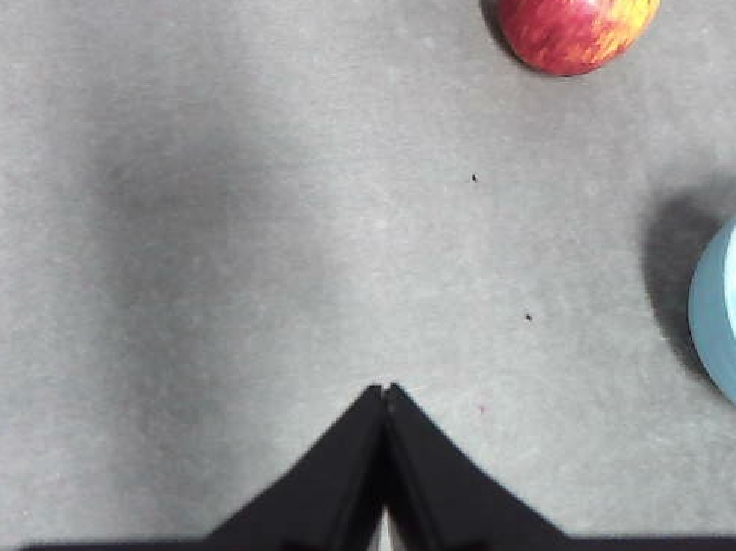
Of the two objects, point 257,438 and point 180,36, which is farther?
point 180,36

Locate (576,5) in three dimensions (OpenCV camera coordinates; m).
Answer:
(0.094, -0.121, 0.306)

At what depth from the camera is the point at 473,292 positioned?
12.43 inches

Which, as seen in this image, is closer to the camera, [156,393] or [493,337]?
[156,393]

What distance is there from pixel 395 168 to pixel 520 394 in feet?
0.392

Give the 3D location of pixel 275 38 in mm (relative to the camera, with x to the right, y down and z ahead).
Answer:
(-44, -113, 328)

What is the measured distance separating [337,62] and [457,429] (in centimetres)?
18.2

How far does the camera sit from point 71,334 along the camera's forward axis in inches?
10.77

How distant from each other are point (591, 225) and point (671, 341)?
6.8 centimetres

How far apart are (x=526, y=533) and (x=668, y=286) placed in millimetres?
294

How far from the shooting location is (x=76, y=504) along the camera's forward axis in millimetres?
258

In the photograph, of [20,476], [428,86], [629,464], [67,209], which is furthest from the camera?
[428,86]

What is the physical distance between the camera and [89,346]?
274mm

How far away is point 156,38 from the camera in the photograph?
12.39 inches

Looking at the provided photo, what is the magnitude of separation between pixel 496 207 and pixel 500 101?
0.191 ft

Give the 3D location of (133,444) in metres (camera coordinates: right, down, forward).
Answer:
(-0.090, 0.065, 0.268)

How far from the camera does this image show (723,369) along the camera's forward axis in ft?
0.964

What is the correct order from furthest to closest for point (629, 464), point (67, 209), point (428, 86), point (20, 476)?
point (428, 86), point (629, 464), point (67, 209), point (20, 476)

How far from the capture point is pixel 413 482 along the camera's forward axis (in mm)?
92

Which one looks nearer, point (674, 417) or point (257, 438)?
point (257, 438)

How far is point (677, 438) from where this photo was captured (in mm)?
319

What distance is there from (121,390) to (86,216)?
2.90 inches

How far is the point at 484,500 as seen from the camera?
8.7 cm
